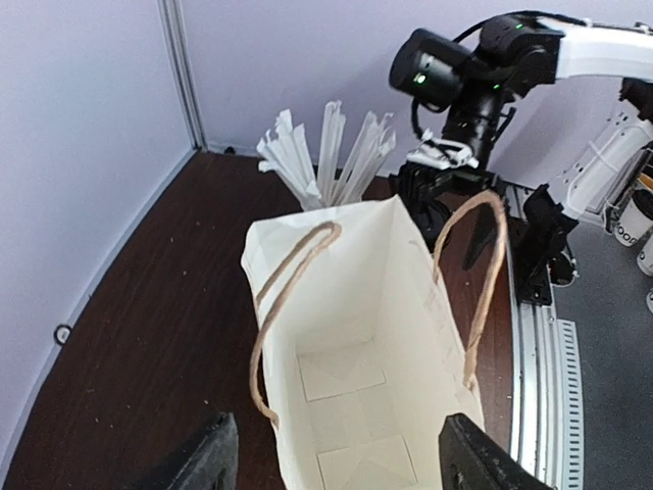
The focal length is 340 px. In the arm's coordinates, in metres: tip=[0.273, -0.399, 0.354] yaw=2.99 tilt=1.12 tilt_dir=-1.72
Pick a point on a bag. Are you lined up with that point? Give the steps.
Bag: pixel (368, 368)
Spot straight below the gripper: (336, 481)
Error right in the image ≈ 0.042 m
Error up in the image ≈ 0.150 m
Image right, in the arm's axes = (cos(yaw), sin(yaw)) = (cos(2.99), sin(2.99)) = (-0.989, 0.151)
Image up, in the arm's axes = (-sin(yaw), cos(yaw)) = (-0.151, -0.989)
Move = error right × image right + error up × image up = 0.042 × (-0.989, 0.151) + 0.150 × (-0.151, -0.989) = (-0.064, -0.142) m
New position = tip + move = (0.273, -0.399) + (-0.064, -0.142) = (0.209, -0.541) m
Length of the move = √((-0.064)² + (-0.142)²) = 0.156 m
Lined up (within 0.02 m)? 0.156 ≥ 0.02, so no
